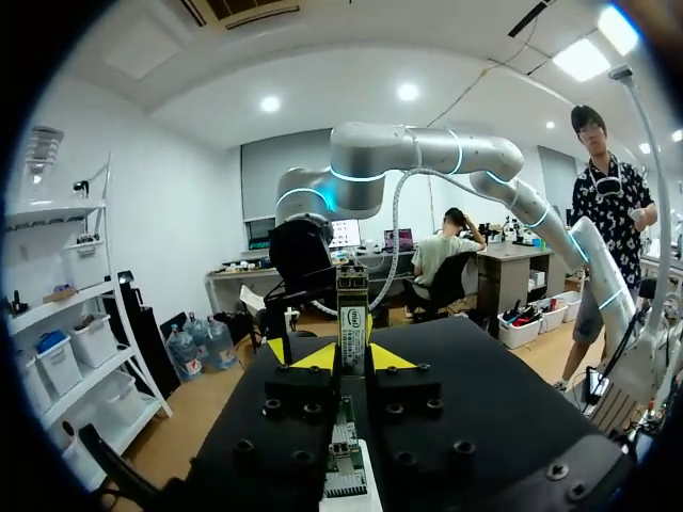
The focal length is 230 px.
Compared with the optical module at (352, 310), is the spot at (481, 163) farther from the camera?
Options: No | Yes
Yes
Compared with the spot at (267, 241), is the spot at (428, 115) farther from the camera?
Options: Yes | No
No
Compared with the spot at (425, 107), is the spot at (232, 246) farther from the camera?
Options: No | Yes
Yes
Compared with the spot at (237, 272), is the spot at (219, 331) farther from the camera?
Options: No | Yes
No
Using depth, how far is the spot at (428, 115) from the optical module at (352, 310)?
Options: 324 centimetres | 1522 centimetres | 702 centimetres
324 centimetres
